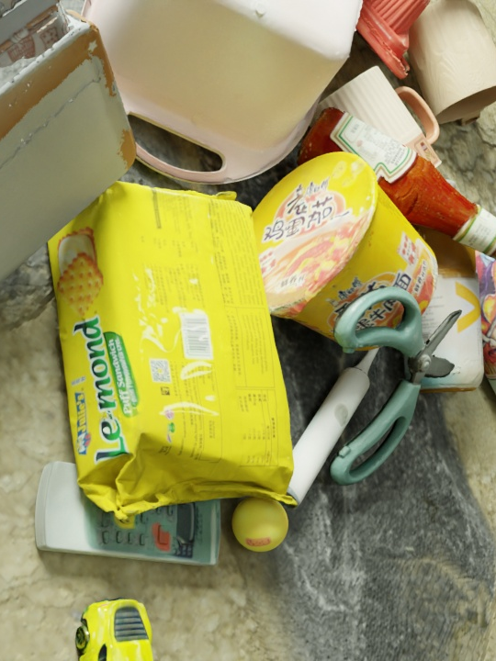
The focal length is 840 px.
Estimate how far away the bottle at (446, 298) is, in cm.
75.5
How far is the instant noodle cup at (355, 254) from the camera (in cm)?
67.2
